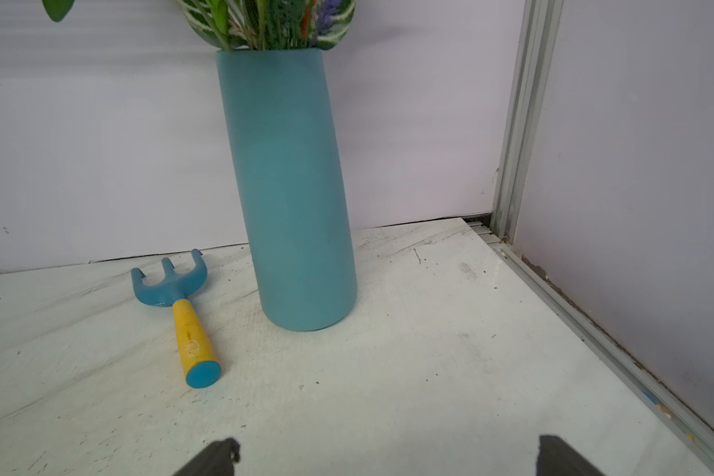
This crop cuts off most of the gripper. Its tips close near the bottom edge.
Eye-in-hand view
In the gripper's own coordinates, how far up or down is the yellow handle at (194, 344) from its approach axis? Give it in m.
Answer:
Down by 0.078 m
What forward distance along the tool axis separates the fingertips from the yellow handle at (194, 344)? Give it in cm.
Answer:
14.7 cm
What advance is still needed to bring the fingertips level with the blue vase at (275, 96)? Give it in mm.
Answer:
171 mm
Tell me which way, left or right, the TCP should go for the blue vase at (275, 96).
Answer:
Left
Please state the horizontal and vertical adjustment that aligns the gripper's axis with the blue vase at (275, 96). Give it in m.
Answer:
Left by 0.071 m, then up by 0.093 m
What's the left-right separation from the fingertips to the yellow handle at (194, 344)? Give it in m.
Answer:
Left by 0.158 m
